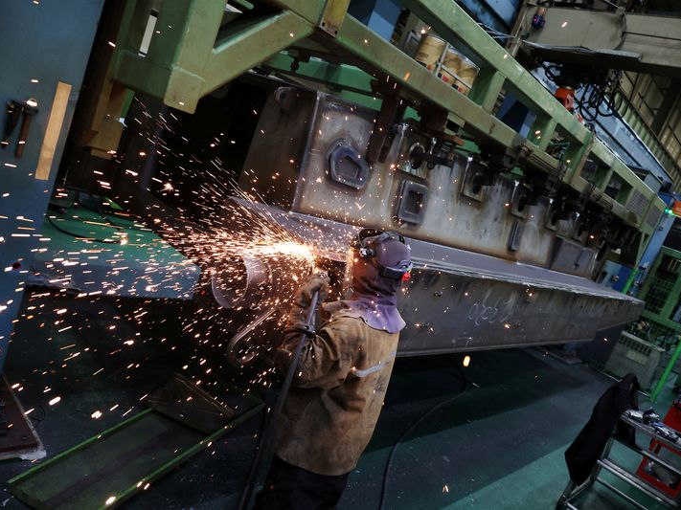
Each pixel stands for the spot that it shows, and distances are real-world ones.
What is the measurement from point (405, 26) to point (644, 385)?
21.3 feet

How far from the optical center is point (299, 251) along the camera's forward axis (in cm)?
228

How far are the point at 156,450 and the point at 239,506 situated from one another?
55 centimetres

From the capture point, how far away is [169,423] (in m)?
2.70

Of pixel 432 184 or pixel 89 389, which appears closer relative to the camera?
pixel 89 389

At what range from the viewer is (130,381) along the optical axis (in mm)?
3068

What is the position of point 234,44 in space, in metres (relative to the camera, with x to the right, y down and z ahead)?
(-0.40, -0.79, 1.80)

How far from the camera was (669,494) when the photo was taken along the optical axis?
384 centimetres

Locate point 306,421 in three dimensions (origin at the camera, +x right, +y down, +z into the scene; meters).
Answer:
(-0.14, 0.70, 2.04)

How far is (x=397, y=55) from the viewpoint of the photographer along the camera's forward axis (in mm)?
2370

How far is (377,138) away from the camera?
2878 millimetres

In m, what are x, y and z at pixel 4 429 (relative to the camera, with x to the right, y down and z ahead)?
(-1.55, 0.80, 2.21)

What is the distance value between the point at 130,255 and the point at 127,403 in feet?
9.54

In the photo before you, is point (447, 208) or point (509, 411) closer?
point (447, 208)

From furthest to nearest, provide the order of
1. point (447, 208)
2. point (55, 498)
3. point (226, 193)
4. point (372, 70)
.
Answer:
point (447, 208) > point (226, 193) > point (372, 70) > point (55, 498)

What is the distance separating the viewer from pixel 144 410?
281 centimetres

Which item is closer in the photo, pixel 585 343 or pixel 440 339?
pixel 440 339

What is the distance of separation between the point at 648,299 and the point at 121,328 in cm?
846

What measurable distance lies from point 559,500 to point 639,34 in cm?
403

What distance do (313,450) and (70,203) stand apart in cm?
559

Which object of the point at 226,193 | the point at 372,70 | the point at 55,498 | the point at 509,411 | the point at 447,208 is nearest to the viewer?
the point at 55,498

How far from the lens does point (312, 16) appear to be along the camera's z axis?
1.97 m

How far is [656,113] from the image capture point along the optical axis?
46.5ft
